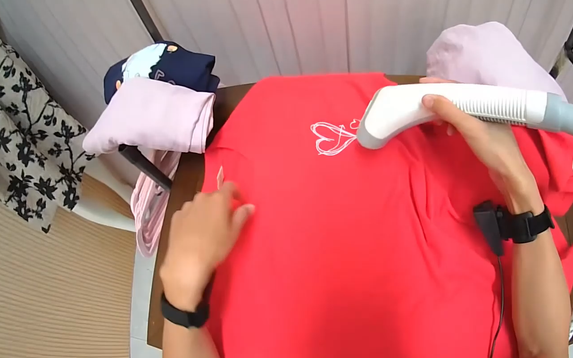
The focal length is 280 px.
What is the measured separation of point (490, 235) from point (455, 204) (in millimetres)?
82

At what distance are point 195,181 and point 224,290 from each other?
0.20 meters

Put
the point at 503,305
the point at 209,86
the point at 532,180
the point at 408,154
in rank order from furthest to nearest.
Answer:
the point at 209,86 > the point at 408,154 > the point at 503,305 > the point at 532,180

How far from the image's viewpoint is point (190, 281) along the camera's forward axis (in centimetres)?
26.2

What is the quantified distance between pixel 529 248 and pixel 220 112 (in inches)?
23.08

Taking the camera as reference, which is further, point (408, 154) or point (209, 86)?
point (209, 86)

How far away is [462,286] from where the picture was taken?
0.29 metres

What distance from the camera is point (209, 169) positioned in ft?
1.56

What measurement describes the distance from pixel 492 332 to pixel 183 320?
15.64 inches

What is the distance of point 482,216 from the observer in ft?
0.89

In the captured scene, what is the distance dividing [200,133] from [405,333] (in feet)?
1.36

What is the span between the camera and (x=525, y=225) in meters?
0.21

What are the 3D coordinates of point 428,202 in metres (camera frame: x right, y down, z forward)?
(0.200, 0.032, 0.352)

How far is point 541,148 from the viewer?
237 millimetres

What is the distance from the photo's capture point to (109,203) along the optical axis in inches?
44.29

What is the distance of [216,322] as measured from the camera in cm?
35.4

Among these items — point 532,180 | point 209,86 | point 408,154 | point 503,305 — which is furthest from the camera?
point 209,86

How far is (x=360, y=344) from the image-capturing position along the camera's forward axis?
11.59 inches

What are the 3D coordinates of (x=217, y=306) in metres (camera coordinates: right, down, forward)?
(-0.105, 0.183, 0.363)

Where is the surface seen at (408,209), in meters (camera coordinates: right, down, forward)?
(0.172, 0.043, 0.360)

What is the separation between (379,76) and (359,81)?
0.144 feet

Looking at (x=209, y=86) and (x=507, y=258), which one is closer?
(x=507, y=258)
